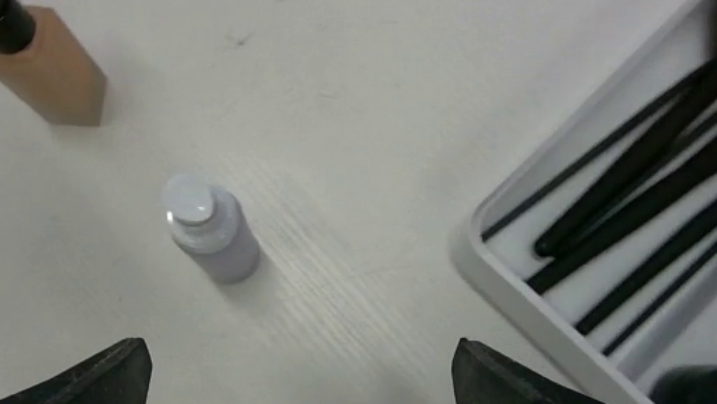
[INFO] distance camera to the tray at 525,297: 25 centimeters
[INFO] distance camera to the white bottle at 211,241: 21 centimeters
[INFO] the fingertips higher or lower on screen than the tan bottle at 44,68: lower
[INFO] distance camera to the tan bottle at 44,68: 25 centimeters
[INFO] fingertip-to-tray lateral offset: 10 centimeters to the right
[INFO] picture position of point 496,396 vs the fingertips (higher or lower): lower
